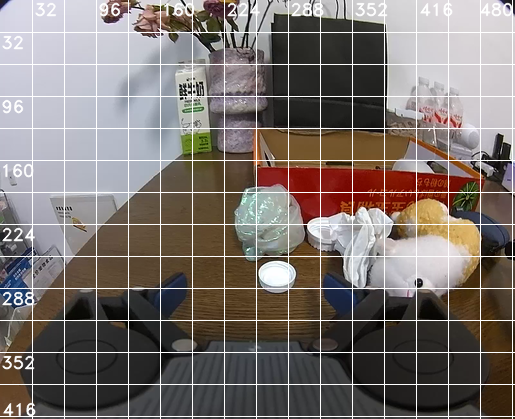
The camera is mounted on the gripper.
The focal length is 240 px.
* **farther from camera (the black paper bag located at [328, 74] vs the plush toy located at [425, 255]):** the black paper bag
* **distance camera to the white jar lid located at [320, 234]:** 228 mm
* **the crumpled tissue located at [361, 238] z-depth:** 169 mm
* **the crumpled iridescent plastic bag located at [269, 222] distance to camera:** 196 mm
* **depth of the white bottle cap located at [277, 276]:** 192 mm
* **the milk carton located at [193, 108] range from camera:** 514 mm
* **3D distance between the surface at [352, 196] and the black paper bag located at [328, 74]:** 351 mm
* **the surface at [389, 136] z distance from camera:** 420 mm
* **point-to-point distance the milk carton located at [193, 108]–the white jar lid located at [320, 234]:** 445 mm
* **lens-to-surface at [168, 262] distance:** 224 mm
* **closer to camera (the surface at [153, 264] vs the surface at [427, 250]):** the surface at [427, 250]
